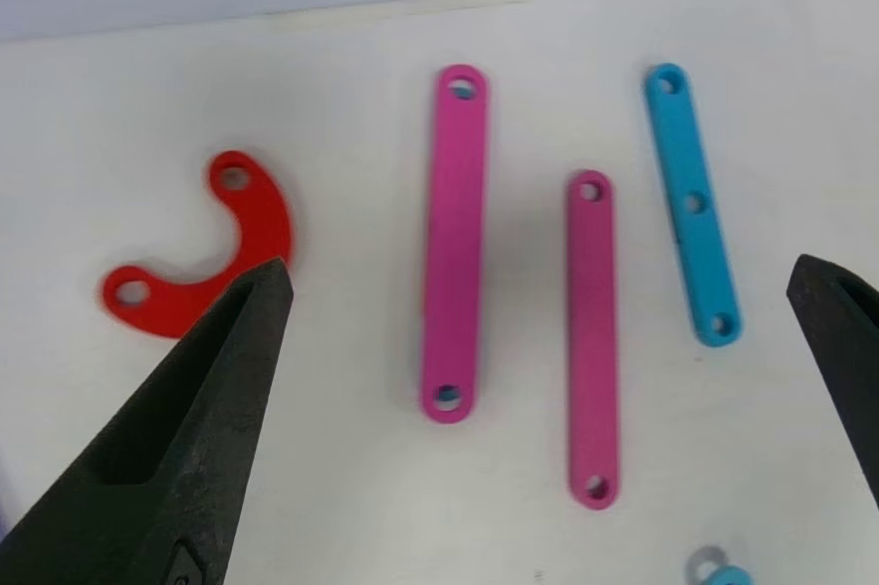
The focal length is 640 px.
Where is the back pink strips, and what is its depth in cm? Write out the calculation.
Location: (590, 335)
Opposite edges: (592, 170), (594, 509)
Size in pixels = sqrt((594 - 592)^2 + (509 - 170)^2) = 339 px
Physical size ≈ 13.0 cm
Distance = focal length * physical size / size in pixels = 640 * 13.0 / 339 = 24.5 cm
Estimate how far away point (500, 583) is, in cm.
23.1
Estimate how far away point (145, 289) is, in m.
0.212
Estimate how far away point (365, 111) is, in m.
0.243
